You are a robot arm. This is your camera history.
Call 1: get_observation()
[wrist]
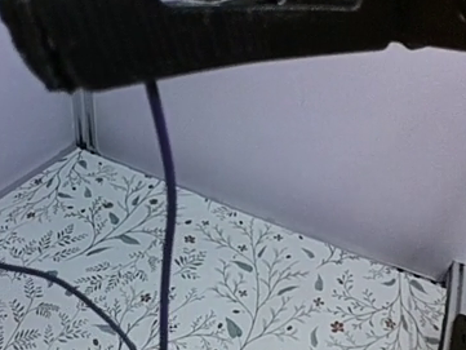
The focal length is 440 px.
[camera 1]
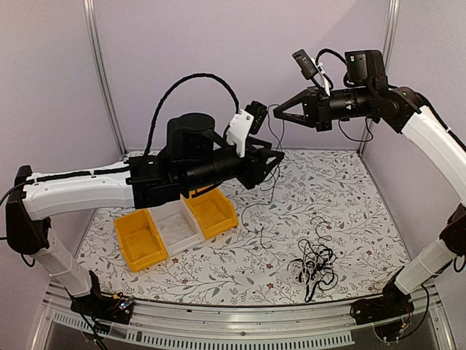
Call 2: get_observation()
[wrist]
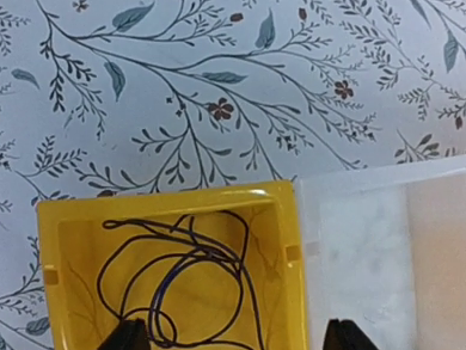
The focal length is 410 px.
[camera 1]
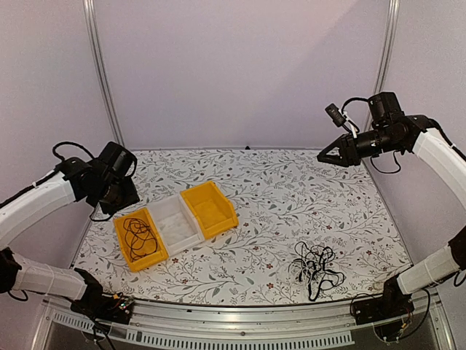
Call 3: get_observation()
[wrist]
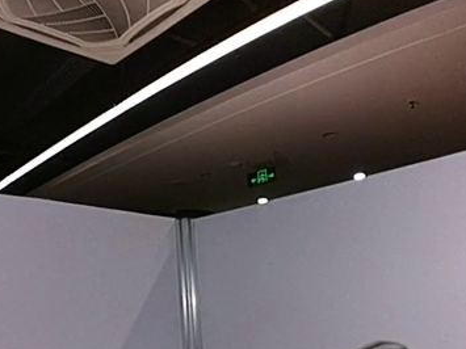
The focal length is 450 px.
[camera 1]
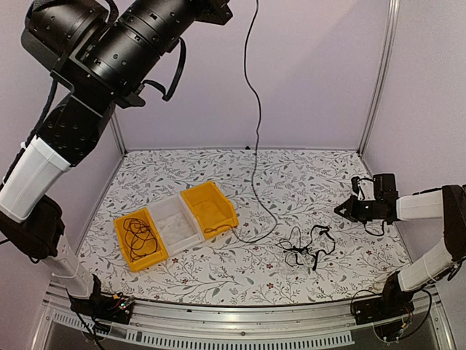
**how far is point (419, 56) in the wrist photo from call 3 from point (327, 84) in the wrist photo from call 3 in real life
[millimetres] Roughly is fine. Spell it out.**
Six hundred twelve millimetres

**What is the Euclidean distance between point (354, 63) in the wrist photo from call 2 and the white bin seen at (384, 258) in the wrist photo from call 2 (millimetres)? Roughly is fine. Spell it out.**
One hundred forty-four millimetres

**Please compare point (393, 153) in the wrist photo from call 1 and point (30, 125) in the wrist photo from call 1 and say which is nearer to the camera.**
Point (393, 153) in the wrist photo from call 1

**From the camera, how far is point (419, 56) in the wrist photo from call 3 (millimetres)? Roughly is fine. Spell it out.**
Two thousand four hundred fifty-five millimetres

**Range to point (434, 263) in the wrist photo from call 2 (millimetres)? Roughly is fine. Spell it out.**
Two hundred fifty-four millimetres

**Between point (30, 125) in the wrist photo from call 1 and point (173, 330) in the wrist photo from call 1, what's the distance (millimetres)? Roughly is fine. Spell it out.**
Four hundred fifty-eight millimetres

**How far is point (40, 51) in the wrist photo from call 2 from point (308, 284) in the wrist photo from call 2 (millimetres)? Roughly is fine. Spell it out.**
Two hundred twenty-five millimetres

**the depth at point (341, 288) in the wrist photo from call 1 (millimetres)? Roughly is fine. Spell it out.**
Five hundred ninety-four millimetres

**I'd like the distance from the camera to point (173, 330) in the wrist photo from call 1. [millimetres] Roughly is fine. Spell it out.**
Five hundred seven millimetres

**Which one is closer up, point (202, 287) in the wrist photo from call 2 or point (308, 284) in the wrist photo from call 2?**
Point (308, 284) in the wrist photo from call 2

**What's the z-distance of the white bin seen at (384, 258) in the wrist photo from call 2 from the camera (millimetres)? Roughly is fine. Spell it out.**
Two hundred seventy-four millimetres

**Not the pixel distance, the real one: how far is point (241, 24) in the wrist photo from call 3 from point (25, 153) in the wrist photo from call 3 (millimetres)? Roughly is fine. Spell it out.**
Two thousand five hundred thirty-seven millimetres

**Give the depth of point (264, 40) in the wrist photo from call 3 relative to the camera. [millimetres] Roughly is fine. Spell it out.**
Two thousand seven hundred fifty-one millimetres

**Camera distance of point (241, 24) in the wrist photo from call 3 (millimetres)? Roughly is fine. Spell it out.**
Two thousand two hundred eighty-three millimetres

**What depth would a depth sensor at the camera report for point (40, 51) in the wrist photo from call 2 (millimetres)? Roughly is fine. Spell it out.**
Two hundred fifty millimetres

